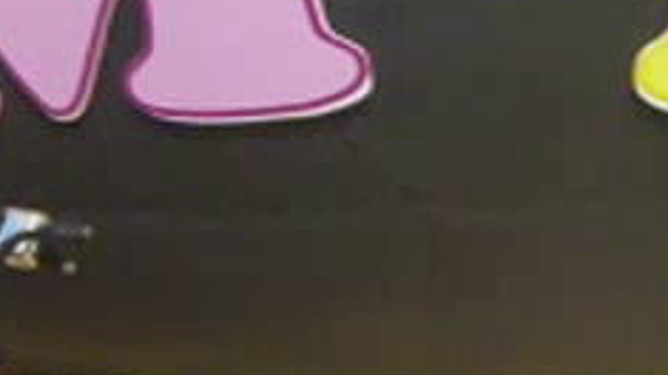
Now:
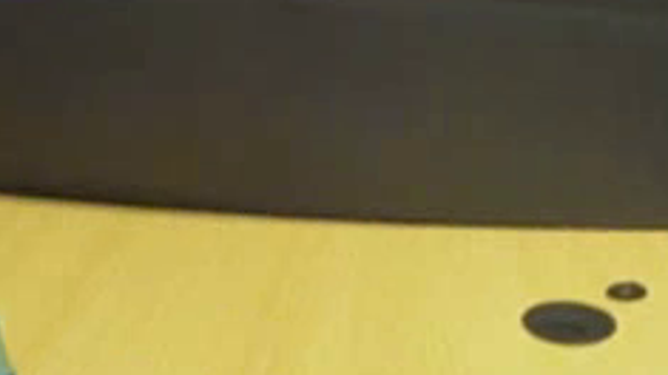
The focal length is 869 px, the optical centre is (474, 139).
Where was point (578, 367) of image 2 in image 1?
out of view
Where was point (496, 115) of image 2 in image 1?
[658, 295]
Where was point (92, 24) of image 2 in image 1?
[276, 259]
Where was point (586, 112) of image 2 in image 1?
out of view
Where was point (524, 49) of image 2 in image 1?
out of view
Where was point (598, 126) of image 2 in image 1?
out of view
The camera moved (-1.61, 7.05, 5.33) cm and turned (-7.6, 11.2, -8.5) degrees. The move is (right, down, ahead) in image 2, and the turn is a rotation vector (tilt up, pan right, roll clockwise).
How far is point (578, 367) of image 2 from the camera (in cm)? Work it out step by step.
In image 1: out of view, so can't triangulate
Depth ≈ 44.7 cm
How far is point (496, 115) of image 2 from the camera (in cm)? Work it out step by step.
In image 1: (658, 295)
Lens distortion: too large to triangulate
Depth ≈ 55.6 cm
